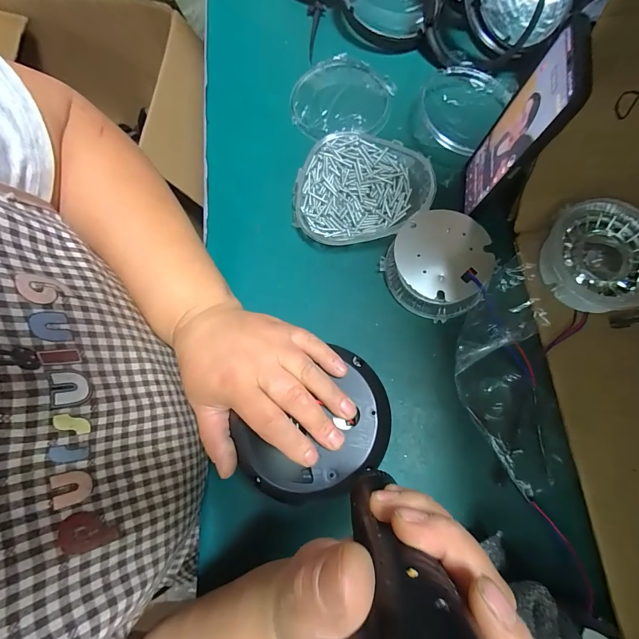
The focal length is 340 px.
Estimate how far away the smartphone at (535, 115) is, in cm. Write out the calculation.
Edge pixels: (590, 40), (464, 212)
Actual size across the view ≈ 19.5 cm
Size in pixels = sqrt((590 - 464)^2 + (212 - 40)^2) = 213 px
Distance from the camera = focal length * actual size / size in pixels = 340 * 19.5 / 213 = 31.1 cm
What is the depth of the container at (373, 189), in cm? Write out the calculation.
Edge pixels: (294, 189), (436, 189)
Actual size across the view ≈ 15.6 cm
Size in pixels = 436 - 294 = 142 px
Distance from the camera = focal length * actual size / size in pixels = 340 * 15.6 / 142 = 37.4 cm
